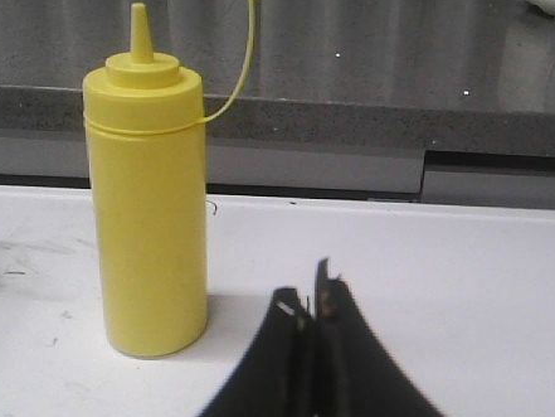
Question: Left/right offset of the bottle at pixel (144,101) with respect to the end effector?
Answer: 8.2cm left

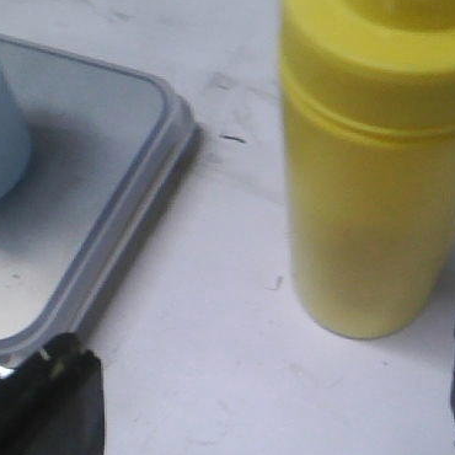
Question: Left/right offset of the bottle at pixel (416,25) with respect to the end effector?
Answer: 2.8cm right

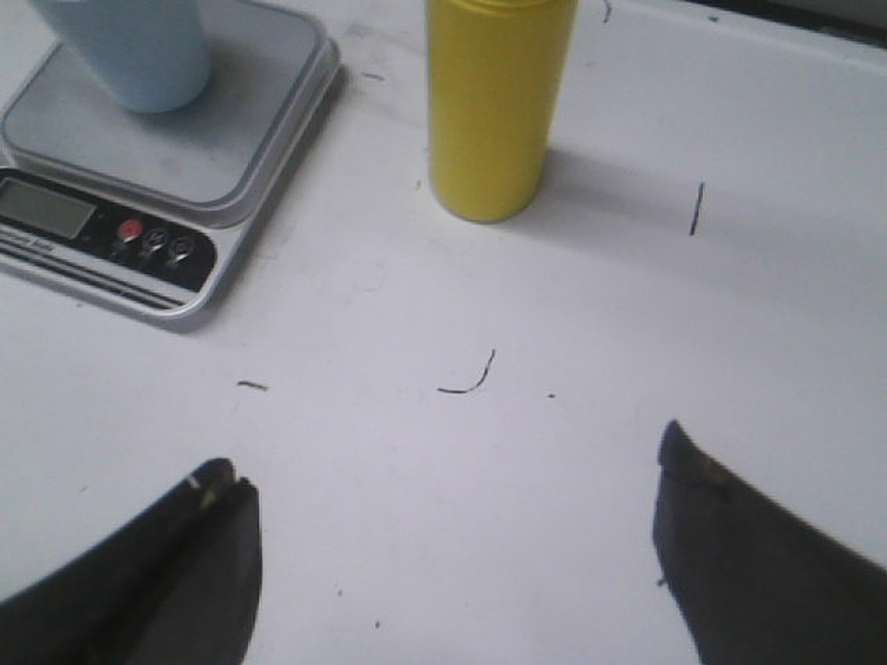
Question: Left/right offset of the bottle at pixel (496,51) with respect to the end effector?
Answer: 1.8cm right

